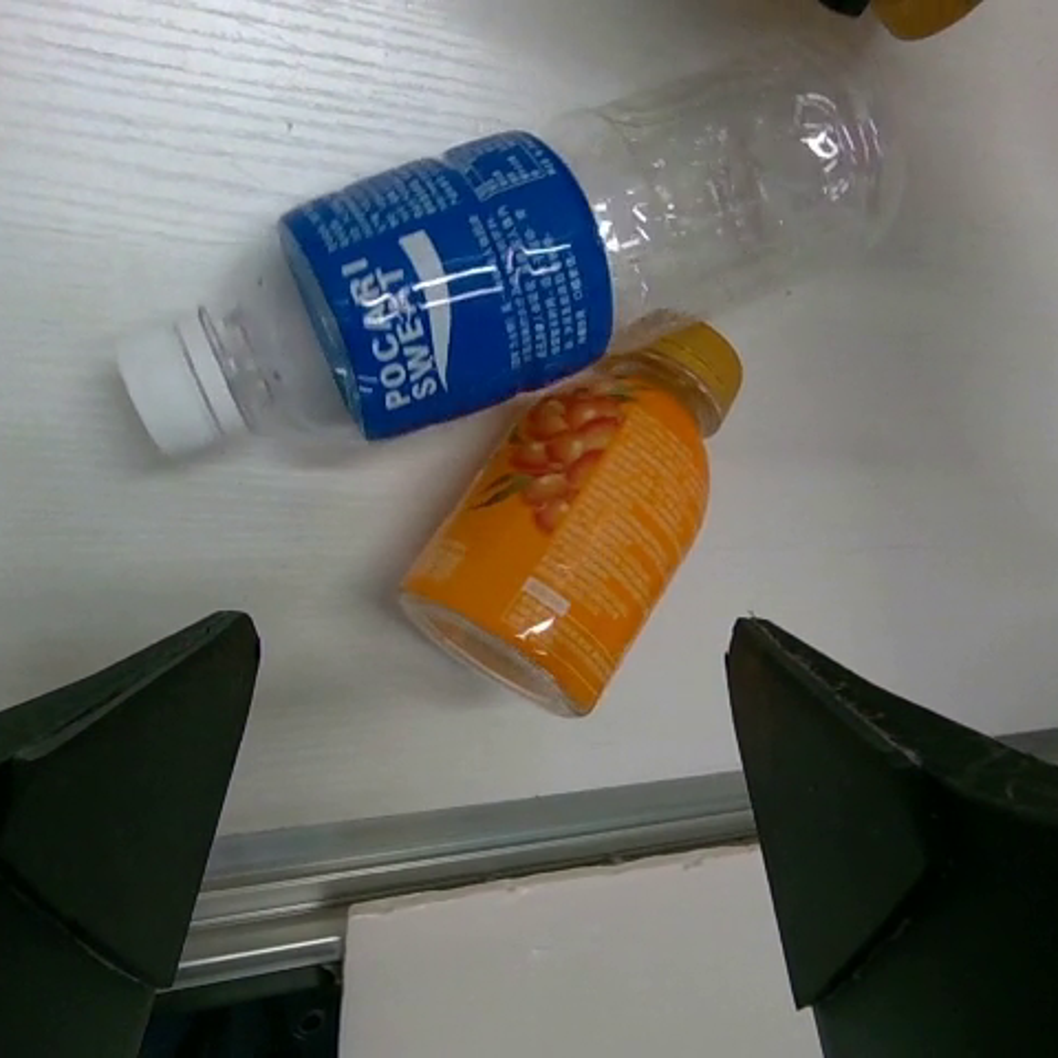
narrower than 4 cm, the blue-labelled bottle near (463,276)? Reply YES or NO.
NO
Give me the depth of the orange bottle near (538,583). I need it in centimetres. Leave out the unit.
21.2
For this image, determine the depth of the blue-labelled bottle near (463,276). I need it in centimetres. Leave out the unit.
19.3
